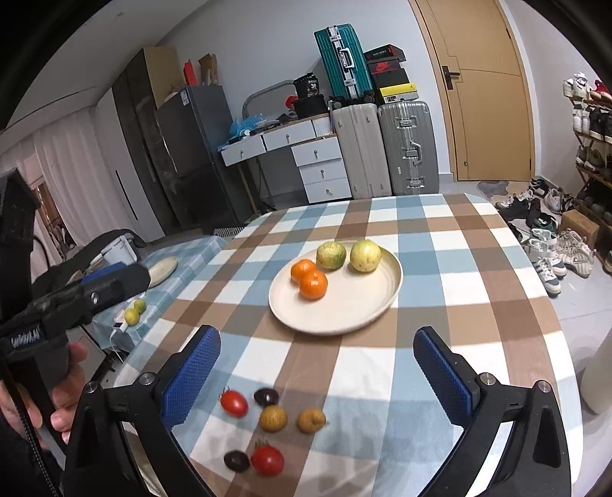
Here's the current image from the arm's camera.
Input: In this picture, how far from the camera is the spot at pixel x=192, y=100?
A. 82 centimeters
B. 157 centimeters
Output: B
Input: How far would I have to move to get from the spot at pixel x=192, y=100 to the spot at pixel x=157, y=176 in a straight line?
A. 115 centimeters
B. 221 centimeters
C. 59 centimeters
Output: A
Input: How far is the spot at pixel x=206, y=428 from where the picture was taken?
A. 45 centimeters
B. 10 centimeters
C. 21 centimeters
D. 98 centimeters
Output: C
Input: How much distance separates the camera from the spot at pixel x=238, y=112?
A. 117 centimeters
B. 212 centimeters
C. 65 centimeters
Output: B
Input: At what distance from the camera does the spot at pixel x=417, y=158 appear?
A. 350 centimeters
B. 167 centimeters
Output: B
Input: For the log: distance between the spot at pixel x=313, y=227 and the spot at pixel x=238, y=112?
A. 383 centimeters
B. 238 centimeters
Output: B
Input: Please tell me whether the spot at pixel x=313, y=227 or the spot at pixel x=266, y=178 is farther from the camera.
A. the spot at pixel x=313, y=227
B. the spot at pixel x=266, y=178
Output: B
